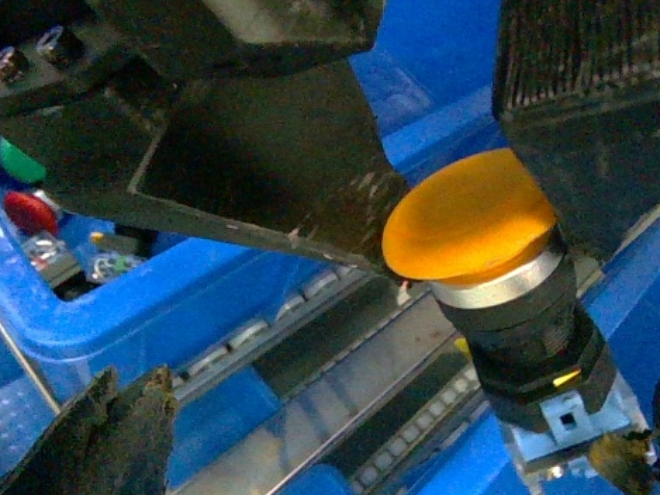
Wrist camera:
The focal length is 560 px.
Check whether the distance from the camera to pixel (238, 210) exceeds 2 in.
yes
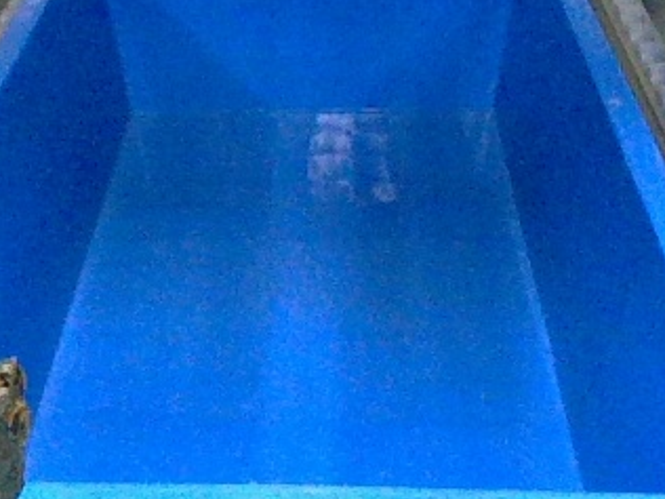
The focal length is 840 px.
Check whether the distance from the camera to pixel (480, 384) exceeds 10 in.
yes
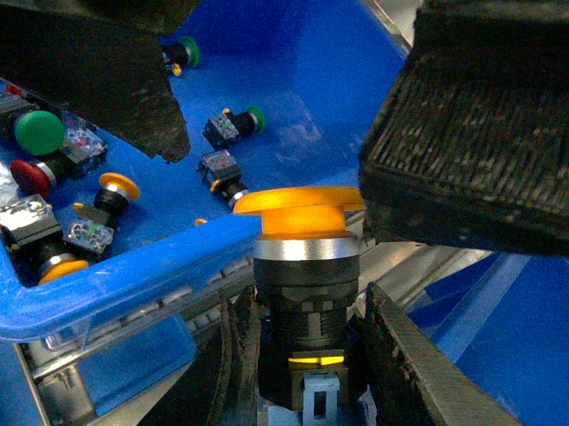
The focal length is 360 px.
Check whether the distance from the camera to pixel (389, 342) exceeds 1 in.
yes
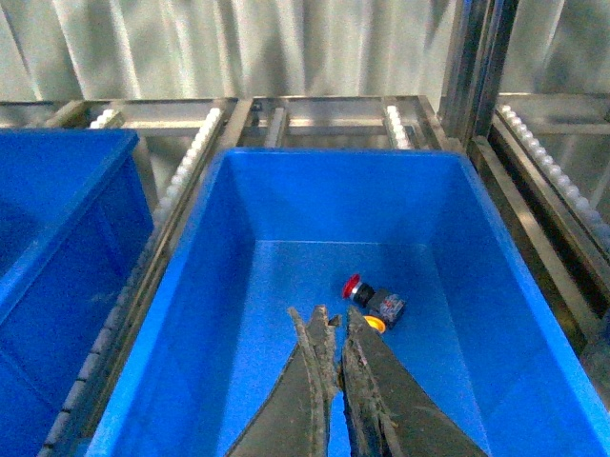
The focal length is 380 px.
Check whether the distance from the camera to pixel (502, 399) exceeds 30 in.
no
